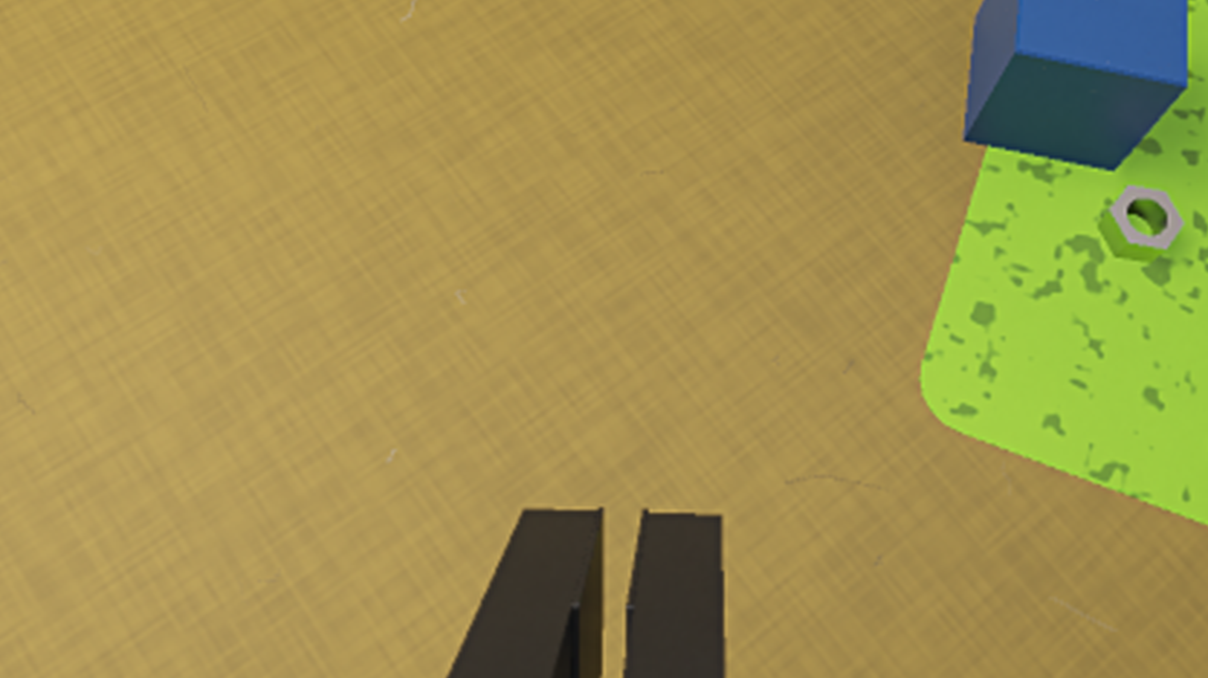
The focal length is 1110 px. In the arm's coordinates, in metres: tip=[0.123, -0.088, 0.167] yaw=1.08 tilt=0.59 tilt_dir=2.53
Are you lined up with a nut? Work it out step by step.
Nut: pixel (1145, 210)
Where the gripper would land: (609, 675)
Offset right in the picture ≈ 0.152 m
Offset up in the picture ≈ 0.138 m
Picture right, in the arm's axes = (cos(yaw), sin(yaw)) = (cos(1.08), sin(1.08)) = (0.471, 0.882)
Picture up, in the arm's axes = (-sin(yaw), cos(yaw)) = (-0.882, 0.471)
Move = offset right × picture right + offset up × picture up = 0.152 × (0.471, 0.882) + 0.138 × (-0.882, 0.471) = (-0.050, 0.199) m
New position = tip + move = (0.123, -0.088) + (-0.050, 0.199) = (0.073, 0.111) m
Distance to move = √((-0.050)² + 0.199²) = 0.205 m
Lined up (within 0.02 m)? 0.205 ≥ 0.02, so no
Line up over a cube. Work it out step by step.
Cube: pixel (1079, 44)
Where the gripper would land: (609, 675)
Offset right in the picture ≈ 0.116 m
Offset up in the picture ≈ 0.163 m
Picture right, in the arm's axes = (cos(yaw), sin(yaw)) = (cos(1.08), sin(1.08)) = (0.471, 0.882)
Picture up, in the arm's axes = (-sin(yaw), cos(yaw)) = (-0.882, 0.471)
Move = offset right × picture right + offset up × picture up = 0.116 × (0.471, 0.882) + 0.163 × (-0.882, 0.471) = (-0.089, 0.179) m
New position = tip + move = (0.123, -0.088) + (-0.089, 0.179) = (0.034, 0.091) m
Distance to move = √((-0.089)² + 0.179²) = 0.200 m
Lined up before the move (within 0.02 m)? 0.200 ≥ 0.02, so no
